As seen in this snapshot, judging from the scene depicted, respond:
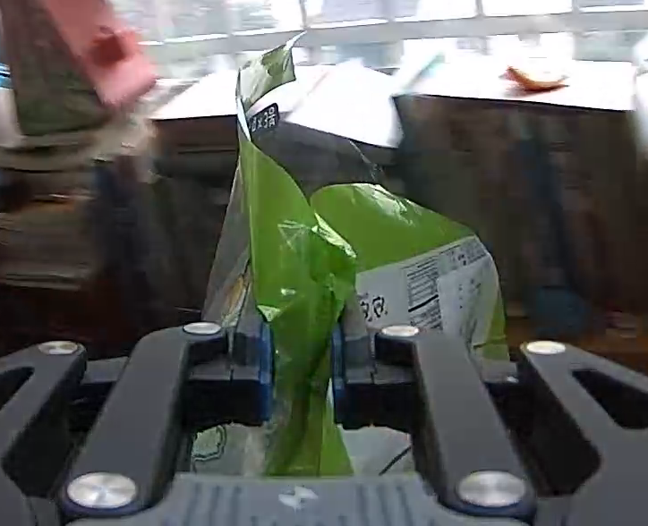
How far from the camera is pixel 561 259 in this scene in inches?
25.34

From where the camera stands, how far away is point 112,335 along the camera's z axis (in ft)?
2.677

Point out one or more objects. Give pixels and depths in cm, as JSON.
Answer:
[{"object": "green snack wrapper", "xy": [308, 250], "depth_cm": 12.9}]

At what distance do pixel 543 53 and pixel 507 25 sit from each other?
5.7cm

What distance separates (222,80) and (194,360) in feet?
2.372

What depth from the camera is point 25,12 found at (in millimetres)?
696

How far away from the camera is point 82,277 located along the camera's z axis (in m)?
0.751

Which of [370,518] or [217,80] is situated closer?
[370,518]

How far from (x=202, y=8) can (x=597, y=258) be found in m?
0.625

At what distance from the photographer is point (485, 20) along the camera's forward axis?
76.4 centimetres

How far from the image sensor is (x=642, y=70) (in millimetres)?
585

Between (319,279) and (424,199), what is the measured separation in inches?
20.86

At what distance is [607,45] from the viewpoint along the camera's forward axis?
2.375ft

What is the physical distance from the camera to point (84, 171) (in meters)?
0.721

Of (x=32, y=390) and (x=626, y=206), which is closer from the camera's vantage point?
(x=32, y=390)

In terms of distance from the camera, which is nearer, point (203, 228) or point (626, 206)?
point (626, 206)

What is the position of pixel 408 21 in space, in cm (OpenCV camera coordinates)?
(10.8, -30.1, 80.0)

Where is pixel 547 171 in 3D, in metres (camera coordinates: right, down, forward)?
(0.211, -0.081, 0.604)
